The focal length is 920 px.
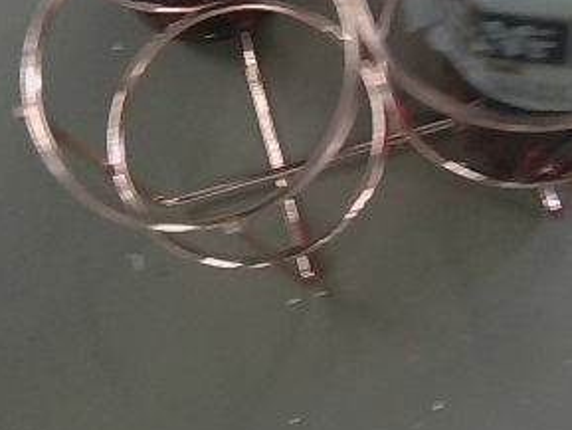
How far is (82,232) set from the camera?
351mm

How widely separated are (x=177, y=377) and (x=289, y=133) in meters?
0.097

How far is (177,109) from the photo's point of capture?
353 mm

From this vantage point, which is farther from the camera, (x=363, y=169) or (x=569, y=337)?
(x=363, y=169)

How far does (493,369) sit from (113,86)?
178 mm

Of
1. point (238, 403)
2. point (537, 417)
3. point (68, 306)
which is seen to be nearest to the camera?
point (537, 417)

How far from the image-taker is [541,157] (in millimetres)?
284

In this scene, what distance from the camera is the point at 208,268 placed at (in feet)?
1.108

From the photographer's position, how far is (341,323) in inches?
12.74

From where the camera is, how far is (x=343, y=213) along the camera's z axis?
0.332 m

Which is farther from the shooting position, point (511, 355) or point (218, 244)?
point (218, 244)

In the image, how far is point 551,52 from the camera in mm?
177

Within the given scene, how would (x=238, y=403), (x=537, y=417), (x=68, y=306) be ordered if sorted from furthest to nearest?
1. (x=68, y=306)
2. (x=238, y=403)
3. (x=537, y=417)

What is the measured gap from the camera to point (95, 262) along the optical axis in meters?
0.347

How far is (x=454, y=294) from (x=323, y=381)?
0.177 feet

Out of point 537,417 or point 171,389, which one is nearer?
point 537,417

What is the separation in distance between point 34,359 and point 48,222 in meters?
0.051

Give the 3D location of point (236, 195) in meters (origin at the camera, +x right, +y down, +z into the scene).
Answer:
(-0.018, -0.007, 0.341)

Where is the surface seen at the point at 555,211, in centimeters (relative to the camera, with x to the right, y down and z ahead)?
(9.3, -0.1, 31.7)

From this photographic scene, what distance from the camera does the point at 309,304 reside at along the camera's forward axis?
327mm

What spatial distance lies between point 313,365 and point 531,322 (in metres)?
0.075

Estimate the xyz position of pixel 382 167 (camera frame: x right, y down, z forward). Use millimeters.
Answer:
(35, -17, 330)

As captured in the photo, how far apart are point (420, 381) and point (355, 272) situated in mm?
43
